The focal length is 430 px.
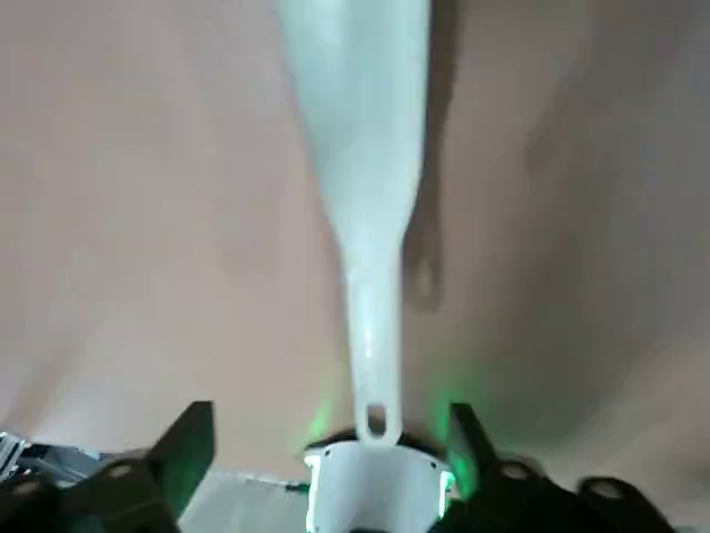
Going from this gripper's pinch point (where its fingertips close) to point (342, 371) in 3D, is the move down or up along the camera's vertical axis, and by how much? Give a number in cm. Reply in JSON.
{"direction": "down", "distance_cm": 3.8}

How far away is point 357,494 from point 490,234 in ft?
1.14

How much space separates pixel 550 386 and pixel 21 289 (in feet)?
1.48

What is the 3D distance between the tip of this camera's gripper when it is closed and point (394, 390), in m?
0.07

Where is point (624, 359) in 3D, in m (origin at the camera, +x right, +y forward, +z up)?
(0.197, 0.314, -0.064)

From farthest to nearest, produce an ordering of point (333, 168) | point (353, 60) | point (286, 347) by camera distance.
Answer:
1. point (286, 347)
2. point (333, 168)
3. point (353, 60)

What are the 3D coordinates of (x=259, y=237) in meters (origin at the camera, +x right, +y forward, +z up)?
(-0.061, 0.267, 0.022)

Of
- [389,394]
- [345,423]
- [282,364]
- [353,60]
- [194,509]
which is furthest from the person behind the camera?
[194,509]

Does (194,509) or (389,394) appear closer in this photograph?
(389,394)

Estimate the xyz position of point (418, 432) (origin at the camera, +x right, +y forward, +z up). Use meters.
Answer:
(0.068, 0.475, -0.177)

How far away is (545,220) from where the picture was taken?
227mm

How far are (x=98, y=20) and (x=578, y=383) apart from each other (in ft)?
1.28

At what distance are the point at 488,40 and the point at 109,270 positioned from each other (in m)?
0.29

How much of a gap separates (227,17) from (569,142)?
0.15 m

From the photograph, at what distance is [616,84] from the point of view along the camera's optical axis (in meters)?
0.17

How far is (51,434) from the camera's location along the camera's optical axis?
0.70 meters

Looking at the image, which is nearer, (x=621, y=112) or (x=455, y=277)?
(x=621, y=112)

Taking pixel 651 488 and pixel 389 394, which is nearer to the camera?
pixel 389 394

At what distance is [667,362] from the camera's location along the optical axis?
12.22 inches

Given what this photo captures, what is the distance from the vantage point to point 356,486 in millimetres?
465

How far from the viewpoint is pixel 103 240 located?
11.44 inches

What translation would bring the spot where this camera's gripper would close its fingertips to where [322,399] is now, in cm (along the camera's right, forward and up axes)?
(-2.7, 28.5, -7.9)

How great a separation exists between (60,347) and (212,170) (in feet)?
1.07

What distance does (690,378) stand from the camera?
32.2cm

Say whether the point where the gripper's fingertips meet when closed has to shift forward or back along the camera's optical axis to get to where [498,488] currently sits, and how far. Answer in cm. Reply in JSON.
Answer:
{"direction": "back", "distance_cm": 6.4}

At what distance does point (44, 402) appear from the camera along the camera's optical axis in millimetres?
578

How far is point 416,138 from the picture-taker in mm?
149
